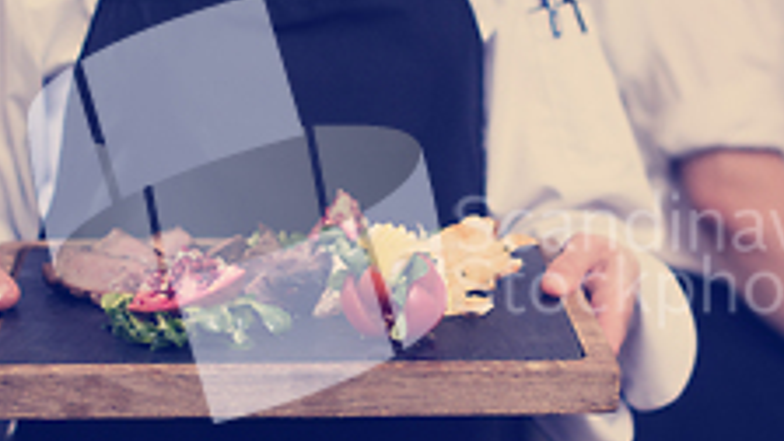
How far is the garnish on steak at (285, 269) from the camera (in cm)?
107.0
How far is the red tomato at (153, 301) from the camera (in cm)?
103.0
